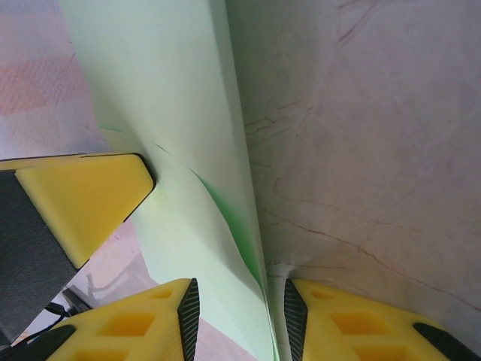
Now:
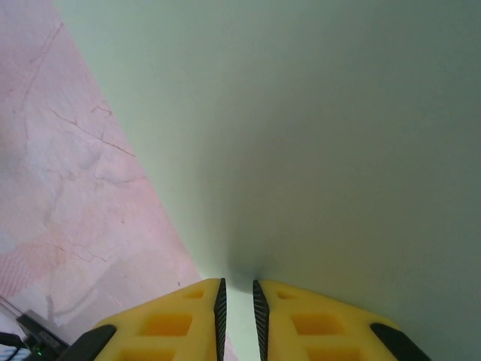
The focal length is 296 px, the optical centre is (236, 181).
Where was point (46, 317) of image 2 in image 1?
[86, 292]
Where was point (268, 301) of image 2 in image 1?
on the gripper
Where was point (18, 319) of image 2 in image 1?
[64, 292]
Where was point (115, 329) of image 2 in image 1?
on the gripper
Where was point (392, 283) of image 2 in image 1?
[290, 253]
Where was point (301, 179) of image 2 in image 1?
[224, 173]
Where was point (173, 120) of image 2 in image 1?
[146, 127]
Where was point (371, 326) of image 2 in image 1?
on the gripper
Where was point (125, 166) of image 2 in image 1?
hidden
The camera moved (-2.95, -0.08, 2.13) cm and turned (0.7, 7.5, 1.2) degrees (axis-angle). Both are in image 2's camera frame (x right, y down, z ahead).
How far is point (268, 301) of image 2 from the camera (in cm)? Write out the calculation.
In image 1: it moves with the camera, so can't triangulate
Estimated depth ≈ 7.2 cm
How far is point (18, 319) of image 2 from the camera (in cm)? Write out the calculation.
In image 1: (64, 292)
Lens distortion: small
With the camera's turn undone = (64, 292) rotated by (-0.7, -7.5, -1.2) degrees = (9, 311)
Parallax in x = 9 - 18 = -9 px, too small to triangulate
Estimated depth ≈ 40.0 cm
